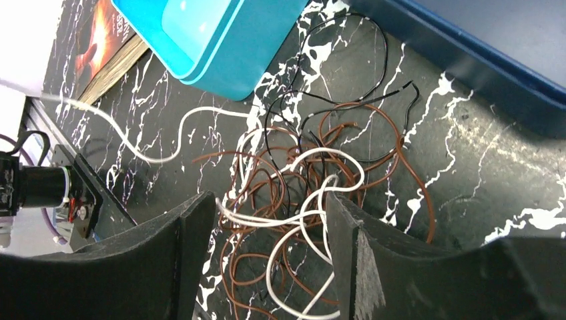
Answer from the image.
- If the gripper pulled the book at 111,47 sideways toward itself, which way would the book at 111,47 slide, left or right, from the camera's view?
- Right.
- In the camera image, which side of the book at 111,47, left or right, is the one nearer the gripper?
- Right.
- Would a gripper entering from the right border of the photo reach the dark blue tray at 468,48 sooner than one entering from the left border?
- Yes.
